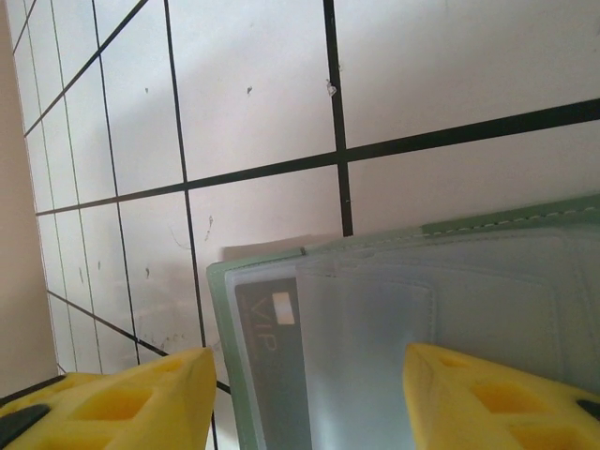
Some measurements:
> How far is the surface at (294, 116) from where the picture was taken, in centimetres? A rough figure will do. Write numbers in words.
Thirteen centimetres.
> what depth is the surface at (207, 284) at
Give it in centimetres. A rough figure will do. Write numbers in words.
Eighteen centimetres.
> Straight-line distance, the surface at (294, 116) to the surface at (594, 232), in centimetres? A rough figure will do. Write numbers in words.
Nine centimetres.
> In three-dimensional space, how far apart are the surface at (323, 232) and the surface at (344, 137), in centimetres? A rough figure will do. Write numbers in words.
Three centimetres.
